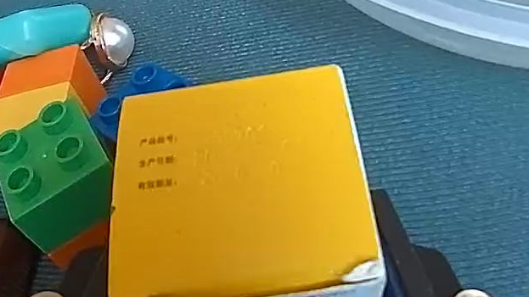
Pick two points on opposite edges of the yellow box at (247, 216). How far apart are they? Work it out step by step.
Actual size ≈ 4.5 cm
Edge pixels: (110, 237), (370, 199)
Size in pixels = sqrt((370 - 110)^2 + (237 - 199)^2) = 263 px
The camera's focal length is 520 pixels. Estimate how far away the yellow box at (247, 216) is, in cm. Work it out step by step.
Distance = focal length * actual size / size in pixels = 520 * 4.5 / 263 = 8.9 cm
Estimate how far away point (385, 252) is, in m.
0.091
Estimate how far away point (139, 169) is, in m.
0.092
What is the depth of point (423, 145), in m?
0.151
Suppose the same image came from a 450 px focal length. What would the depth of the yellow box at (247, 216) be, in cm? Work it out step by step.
Distance = focal length * actual size / size in pixels = 450 * 4.5 / 263 = 7.7 cm
